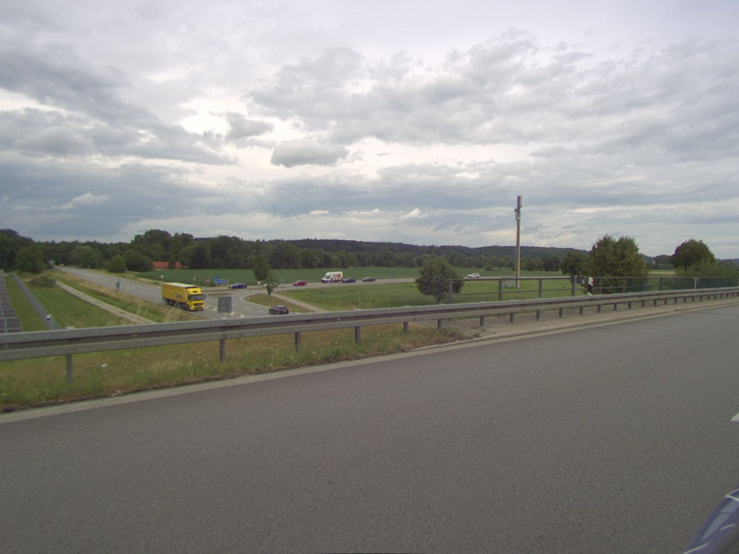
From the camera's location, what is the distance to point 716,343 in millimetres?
9796

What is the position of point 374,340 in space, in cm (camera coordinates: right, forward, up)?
(11, 894, -120)

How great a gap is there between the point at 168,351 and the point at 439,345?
17.2 feet

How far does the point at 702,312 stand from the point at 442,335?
13278mm

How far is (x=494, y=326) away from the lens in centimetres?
1172

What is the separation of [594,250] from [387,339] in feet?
214

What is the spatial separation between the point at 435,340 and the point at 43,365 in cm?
705

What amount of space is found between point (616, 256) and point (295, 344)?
61.4 m

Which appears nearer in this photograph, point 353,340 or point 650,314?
point 353,340

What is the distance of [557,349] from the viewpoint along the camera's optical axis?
8789 millimetres

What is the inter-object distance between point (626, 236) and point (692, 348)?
196 feet

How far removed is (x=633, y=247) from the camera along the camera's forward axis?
2376 inches

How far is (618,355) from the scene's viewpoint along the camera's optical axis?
27.2ft

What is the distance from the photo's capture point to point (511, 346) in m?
9.28

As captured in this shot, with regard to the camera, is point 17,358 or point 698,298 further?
point 698,298

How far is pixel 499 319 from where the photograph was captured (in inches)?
508

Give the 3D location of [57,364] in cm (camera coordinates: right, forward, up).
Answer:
(-540, 801, -146)

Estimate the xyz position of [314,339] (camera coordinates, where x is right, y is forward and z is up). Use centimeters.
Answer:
(-113, 953, -125)

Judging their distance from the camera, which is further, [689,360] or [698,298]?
[698,298]

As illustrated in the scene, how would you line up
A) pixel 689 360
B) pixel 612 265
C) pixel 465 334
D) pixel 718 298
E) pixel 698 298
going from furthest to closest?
pixel 612 265, pixel 718 298, pixel 698 298, pixel 465 334, pixel 689 360

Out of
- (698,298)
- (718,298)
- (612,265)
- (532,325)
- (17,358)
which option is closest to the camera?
(17,358)

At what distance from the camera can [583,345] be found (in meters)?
9.51

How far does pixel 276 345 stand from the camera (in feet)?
29.5
